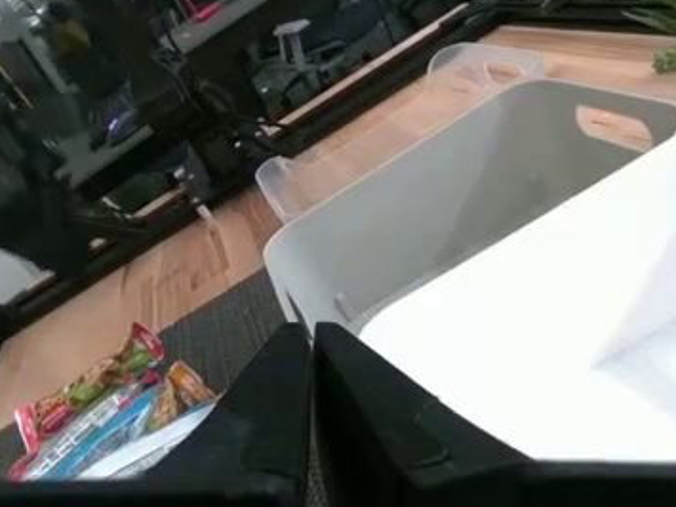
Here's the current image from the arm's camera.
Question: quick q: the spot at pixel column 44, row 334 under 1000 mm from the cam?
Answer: yes

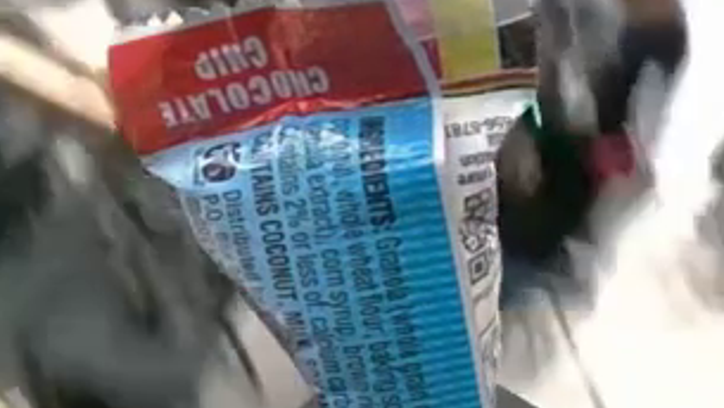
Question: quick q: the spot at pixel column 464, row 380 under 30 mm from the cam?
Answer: no

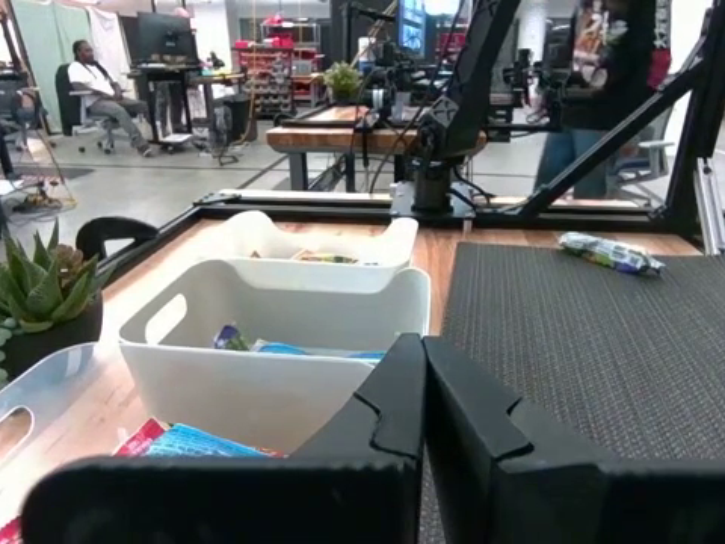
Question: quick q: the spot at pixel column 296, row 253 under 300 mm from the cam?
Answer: no

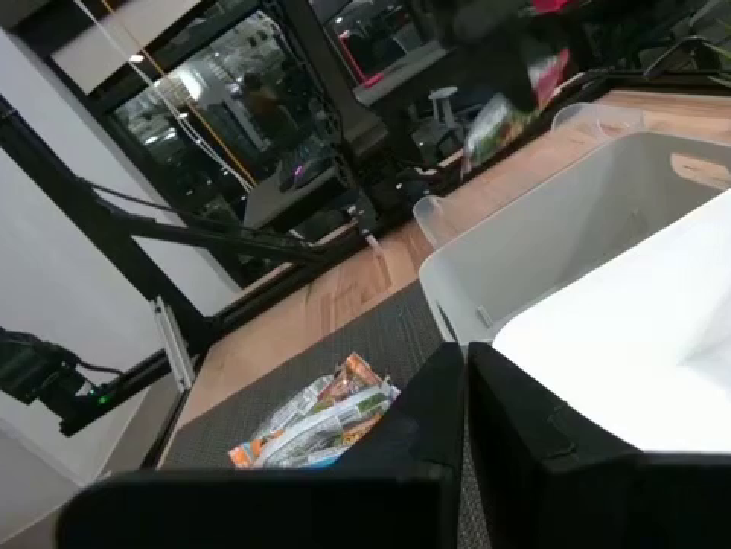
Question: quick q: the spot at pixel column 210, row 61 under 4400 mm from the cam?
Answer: yes

